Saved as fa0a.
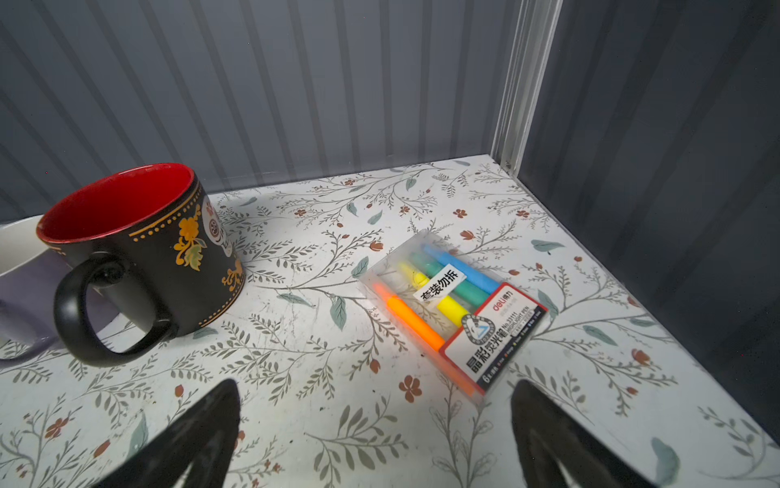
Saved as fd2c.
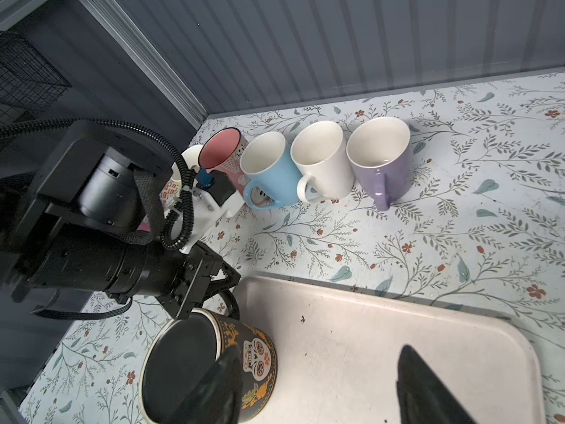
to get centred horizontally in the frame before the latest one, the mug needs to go right.
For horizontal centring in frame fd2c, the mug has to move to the left.
